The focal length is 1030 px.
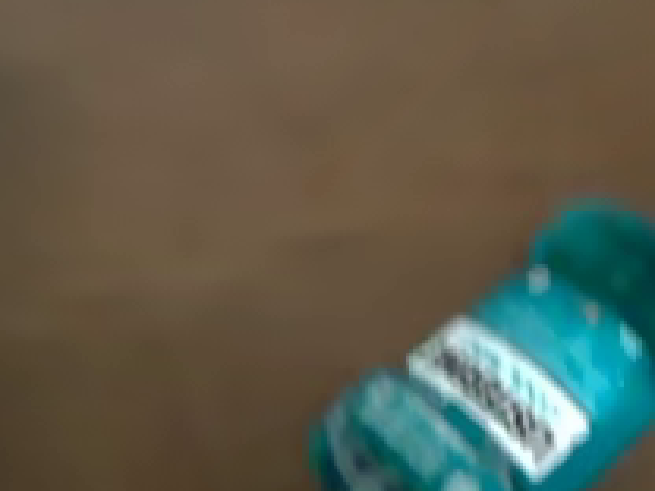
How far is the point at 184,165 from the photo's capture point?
17.40 inches

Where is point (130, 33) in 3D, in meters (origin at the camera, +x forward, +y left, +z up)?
(0.511, 0.091, 0.102)

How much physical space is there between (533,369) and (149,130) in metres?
0.225

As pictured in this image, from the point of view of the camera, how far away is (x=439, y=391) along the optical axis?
305mm

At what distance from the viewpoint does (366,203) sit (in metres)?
0.406

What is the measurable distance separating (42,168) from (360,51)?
14.4 centimetres

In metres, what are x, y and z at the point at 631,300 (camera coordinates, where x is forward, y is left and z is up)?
(0.315, -0.096, -0.018)

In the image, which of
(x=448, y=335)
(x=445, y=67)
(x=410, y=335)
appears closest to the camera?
(x=448, y=335)

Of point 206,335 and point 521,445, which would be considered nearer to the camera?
point 521,445

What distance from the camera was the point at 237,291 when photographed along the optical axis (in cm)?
39.0

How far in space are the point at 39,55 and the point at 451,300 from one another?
0.254 meters

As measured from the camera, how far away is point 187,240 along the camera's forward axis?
1.354 ft

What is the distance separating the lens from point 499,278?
36.9cm

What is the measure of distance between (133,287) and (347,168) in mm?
94

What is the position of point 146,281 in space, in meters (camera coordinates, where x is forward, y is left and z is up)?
(0.403, 0.065, -0.013)

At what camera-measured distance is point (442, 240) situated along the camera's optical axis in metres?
0.386

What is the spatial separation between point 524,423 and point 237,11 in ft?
0.944

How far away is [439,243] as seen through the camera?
385 millimetres

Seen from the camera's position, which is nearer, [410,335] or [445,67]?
[410,335]

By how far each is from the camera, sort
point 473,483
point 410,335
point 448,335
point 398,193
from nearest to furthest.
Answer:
point 473,483, point 448,335, point 410,335, point 398,193

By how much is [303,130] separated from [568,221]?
5.44 inches

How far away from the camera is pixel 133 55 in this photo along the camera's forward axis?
19.63 inches

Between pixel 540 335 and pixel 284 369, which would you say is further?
pixel 284 369
